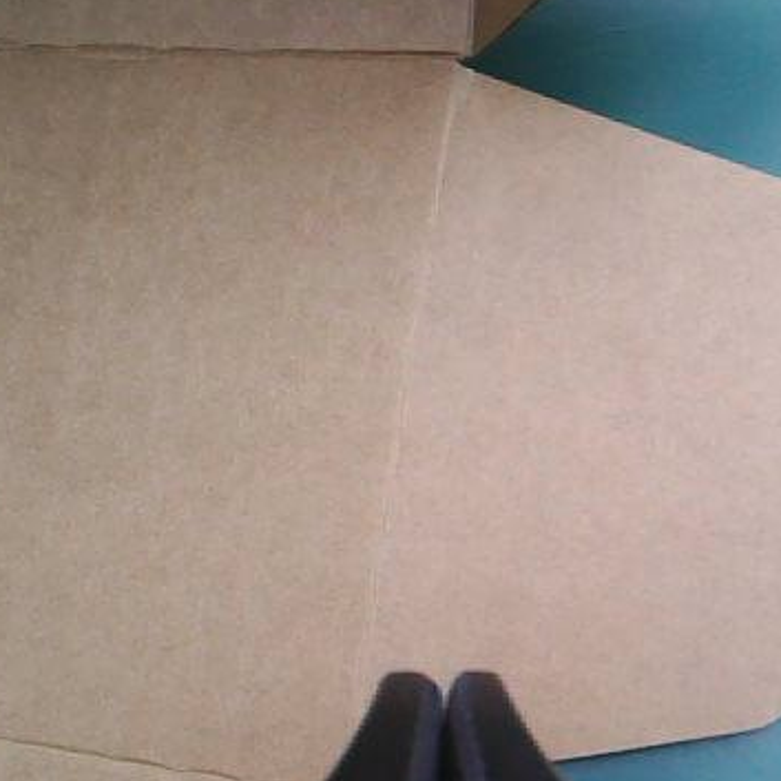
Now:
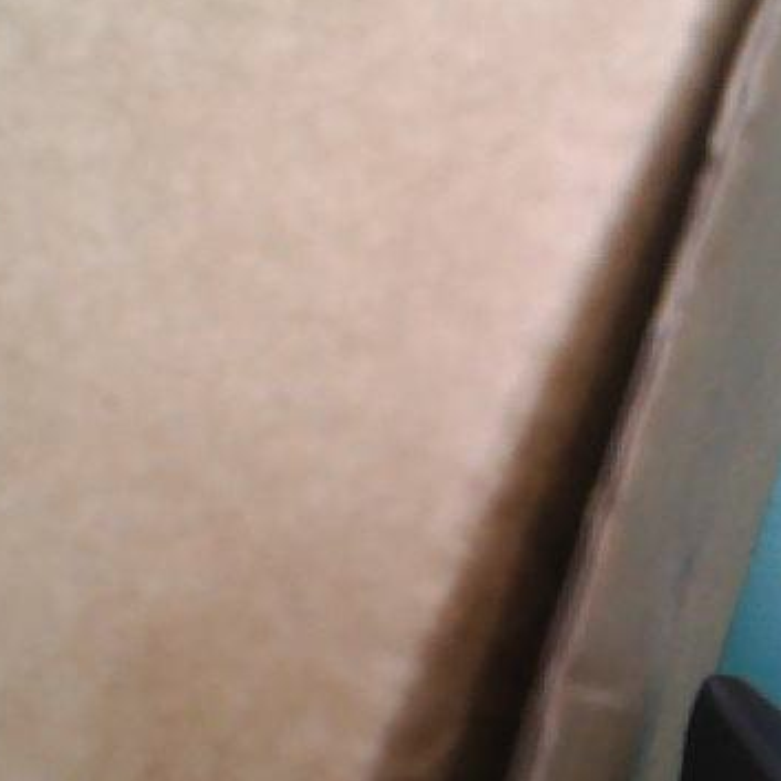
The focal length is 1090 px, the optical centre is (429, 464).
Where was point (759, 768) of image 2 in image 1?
on the gripper
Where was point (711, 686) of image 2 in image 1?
on the gripper
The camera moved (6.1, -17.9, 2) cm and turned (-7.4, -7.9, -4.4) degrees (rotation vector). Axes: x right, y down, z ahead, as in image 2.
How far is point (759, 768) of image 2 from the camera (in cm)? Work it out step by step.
Same point in image 1: it moves with the camera, so can't triangulate
Depth by eye ~ 9.7 cm
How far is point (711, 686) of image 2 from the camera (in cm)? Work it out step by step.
Same point in image 1: it moves with the camera, so can't triangulate
Depth by eye ~ 11.4 cm
